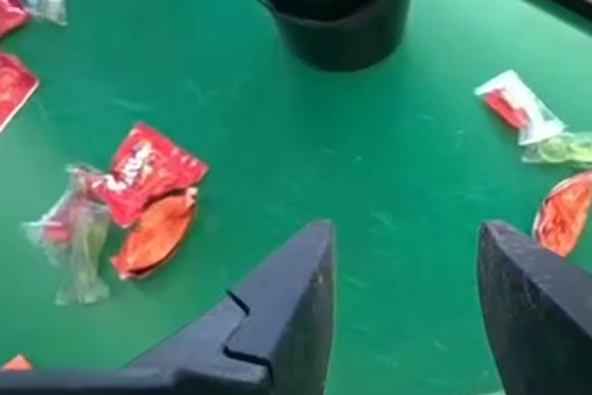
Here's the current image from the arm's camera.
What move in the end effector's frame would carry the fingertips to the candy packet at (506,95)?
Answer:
right by 0.100 m, down by 0.059 m, forward by 0.351 m
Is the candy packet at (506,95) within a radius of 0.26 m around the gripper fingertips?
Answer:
no
